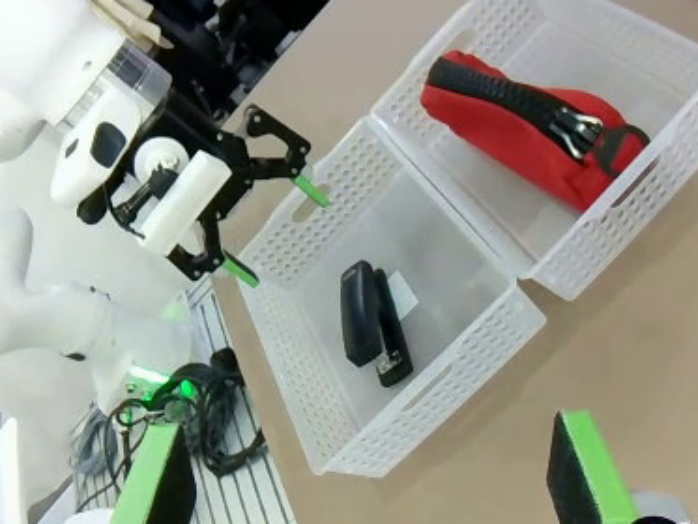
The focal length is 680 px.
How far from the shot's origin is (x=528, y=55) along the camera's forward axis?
648mm

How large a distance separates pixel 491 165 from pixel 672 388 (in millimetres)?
281

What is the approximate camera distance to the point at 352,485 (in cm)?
56.9

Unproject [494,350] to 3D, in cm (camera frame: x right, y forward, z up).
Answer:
(10.8, 49.4, -6.6)

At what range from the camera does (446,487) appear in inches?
19.86

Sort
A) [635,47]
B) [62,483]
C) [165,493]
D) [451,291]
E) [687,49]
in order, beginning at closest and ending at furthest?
1. [165,493]
2. [687,49]
3. [635,47]
4. [451,291]
5. [62,483]

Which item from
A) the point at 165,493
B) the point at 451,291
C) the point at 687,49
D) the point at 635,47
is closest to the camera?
the point at 165,493

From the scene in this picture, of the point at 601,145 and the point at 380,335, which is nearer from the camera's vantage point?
the point at 601,145

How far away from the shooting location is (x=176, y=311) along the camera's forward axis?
3.830 ft

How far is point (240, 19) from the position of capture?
310.5 cm

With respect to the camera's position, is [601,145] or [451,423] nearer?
[601,145]

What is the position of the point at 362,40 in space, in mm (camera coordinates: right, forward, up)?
(17, 889, 300)

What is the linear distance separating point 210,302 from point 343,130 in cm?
44.1

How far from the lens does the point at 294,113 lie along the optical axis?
3.003 feet

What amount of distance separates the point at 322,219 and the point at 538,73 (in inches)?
10.45

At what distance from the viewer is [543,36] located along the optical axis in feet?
2.11

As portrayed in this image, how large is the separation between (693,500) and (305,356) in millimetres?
374

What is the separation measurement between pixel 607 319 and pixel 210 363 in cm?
64.8

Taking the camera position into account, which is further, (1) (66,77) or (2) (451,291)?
(2) (451,291)

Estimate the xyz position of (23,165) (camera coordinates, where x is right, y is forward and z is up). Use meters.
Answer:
(-0.956, 1.827, 0.277)

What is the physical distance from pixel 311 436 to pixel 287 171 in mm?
218

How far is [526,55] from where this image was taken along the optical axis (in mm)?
651

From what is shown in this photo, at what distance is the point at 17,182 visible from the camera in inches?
72.31
